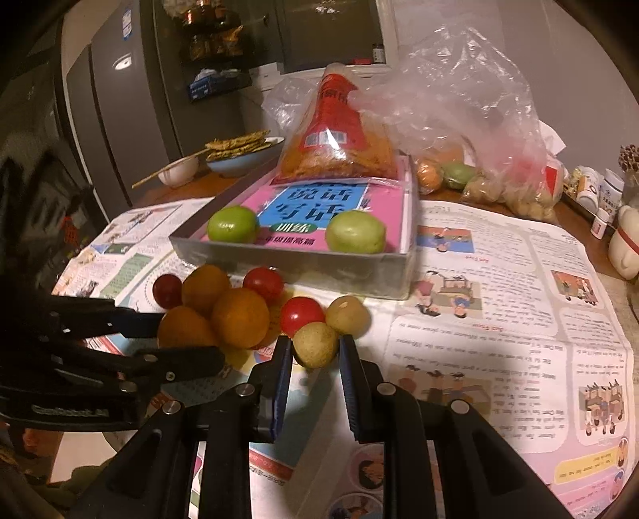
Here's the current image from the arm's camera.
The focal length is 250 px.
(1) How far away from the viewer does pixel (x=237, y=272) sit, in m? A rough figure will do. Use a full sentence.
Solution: The estimated depth of pixel (x=237, y=272) from the camera is 0.21 meters.
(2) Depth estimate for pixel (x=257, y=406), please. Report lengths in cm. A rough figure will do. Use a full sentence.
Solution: From the viewpoint of this photo, pixel (x=257, y=406) is 7 centimeters away.
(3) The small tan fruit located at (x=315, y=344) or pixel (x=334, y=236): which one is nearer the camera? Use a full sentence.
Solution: Between the small tan fruit located at (x=315, y=344) and pixel (x=334, y=236), the one more in the foreground is the small tan fruit located at (x=315, y=344).
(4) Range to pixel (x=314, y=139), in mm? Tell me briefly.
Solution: The range from the camera to pixel (x=314, y=139) is 304 millimeters.
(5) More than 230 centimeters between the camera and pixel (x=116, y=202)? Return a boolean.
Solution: false
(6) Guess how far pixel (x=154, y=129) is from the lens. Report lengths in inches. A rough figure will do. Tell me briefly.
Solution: The depth of pixel (x=154, y=129) is 27 inches.
